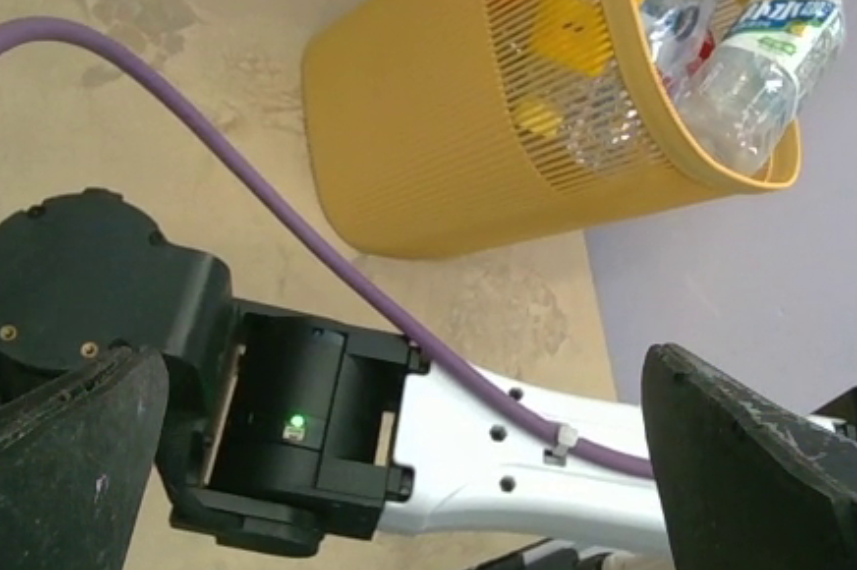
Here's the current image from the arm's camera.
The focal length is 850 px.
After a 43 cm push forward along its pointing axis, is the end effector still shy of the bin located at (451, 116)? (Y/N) N
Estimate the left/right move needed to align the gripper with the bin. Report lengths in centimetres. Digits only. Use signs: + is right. 1.3
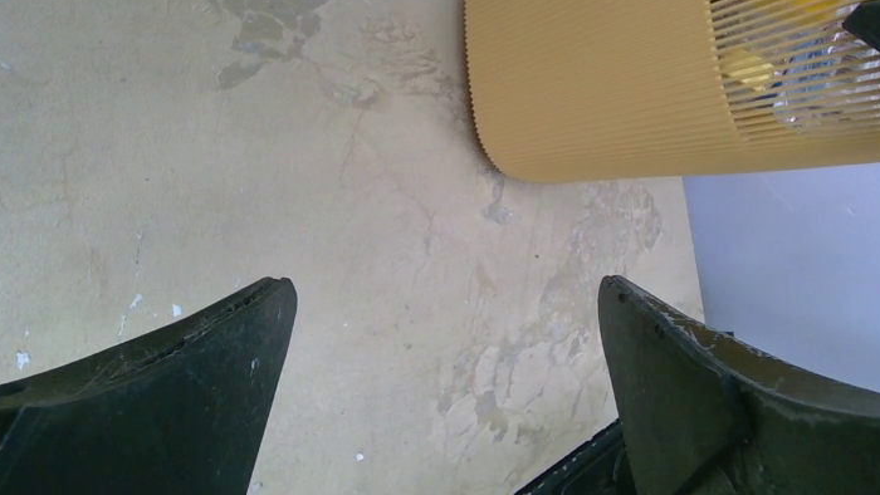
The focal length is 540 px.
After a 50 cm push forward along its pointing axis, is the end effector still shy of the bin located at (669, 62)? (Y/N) N
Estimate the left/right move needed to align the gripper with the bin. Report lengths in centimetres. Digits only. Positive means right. 13.5
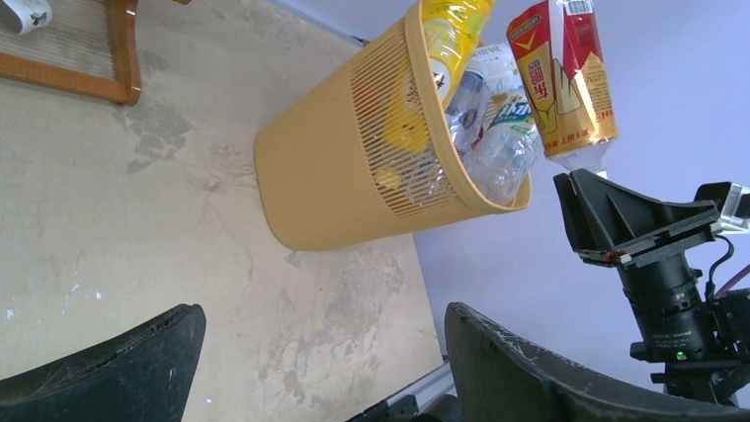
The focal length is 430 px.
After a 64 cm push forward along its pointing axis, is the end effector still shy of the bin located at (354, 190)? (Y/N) N
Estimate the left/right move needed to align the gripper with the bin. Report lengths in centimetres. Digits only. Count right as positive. 2.0
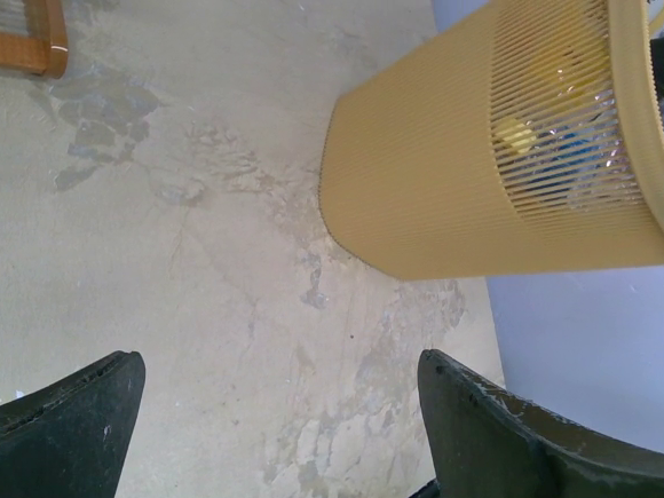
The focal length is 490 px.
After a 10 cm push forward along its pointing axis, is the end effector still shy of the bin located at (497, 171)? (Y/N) Y
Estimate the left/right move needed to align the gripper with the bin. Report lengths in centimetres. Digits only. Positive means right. 14.8
